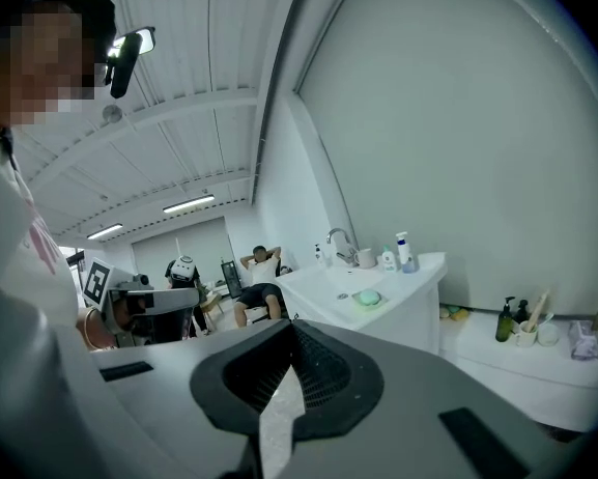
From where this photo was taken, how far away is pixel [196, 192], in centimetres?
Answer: 314.8 centimetres
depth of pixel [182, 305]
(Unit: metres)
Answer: 0.164 metres
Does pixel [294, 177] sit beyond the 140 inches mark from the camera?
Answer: no
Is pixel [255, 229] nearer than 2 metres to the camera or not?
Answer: no
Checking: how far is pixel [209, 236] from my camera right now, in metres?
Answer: 4.239 metres
